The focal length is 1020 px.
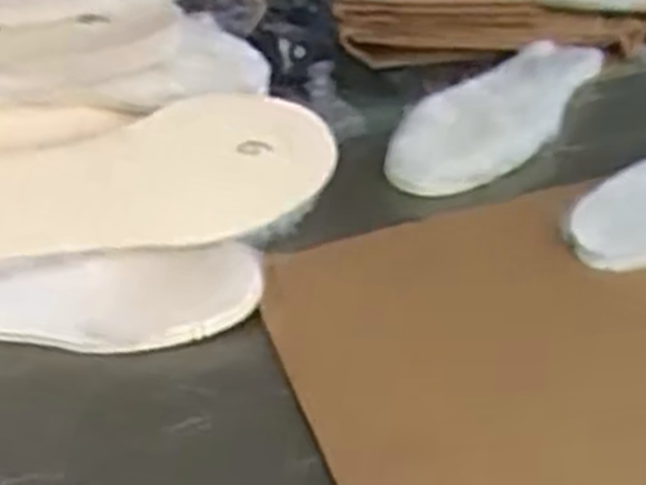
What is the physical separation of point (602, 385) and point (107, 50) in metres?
0.382

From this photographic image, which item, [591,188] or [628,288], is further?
[591,188]

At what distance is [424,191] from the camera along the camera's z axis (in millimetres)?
724

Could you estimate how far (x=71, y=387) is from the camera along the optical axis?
0.602m

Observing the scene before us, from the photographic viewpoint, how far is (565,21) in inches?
35.16

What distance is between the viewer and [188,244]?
0.652m

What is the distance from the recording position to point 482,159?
28.62 inches

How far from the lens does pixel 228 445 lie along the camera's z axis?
0.551 m

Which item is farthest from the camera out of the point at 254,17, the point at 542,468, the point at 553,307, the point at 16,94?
the point at 254,17

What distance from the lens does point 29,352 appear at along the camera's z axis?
0.616m

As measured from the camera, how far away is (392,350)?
1.872ft

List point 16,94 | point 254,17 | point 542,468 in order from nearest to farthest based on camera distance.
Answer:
point 542,468, point 16,94, point 254,17

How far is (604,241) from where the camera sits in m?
0.636

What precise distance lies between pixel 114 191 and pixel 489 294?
24.1 centimetres

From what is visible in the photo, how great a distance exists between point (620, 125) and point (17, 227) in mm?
446

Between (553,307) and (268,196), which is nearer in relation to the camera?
(553,307)

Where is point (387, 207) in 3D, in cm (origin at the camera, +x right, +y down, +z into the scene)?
(4.5, -2.5, 71.3)

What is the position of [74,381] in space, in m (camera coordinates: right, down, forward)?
(-0.143, 0.080, 0.605)

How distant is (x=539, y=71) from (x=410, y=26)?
11.9 cm

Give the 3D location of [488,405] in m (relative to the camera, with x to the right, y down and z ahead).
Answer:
(0.088, 0.087, 0.539)

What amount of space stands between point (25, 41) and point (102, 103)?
0.202 ft

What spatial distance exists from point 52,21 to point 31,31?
0.049ft

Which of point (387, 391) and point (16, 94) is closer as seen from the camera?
point (387, 391)
